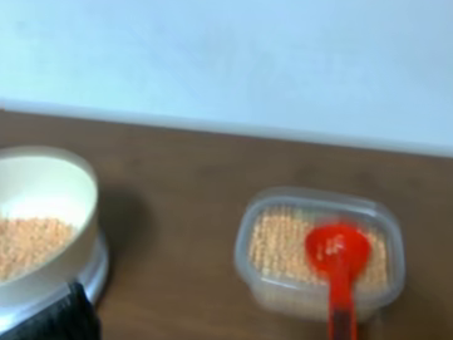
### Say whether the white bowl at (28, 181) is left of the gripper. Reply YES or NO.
YES.

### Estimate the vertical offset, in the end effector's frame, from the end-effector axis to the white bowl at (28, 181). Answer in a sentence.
The gripper's vertical error to the white bowl at (28, 181), expressed in its own frame, is 120 mm down.

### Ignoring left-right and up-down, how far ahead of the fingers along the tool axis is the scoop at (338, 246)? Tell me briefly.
Roughly 269 mm ahead of the tips.

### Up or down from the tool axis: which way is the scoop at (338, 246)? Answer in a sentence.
For pointing at the scoop at (338, 246), the required vertical shift in the gripper's frame is down.

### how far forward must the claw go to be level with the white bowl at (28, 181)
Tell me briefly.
Estimated 304 mm.

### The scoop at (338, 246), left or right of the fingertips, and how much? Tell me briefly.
For the scoop at (338, 246): 55 mm to the right.

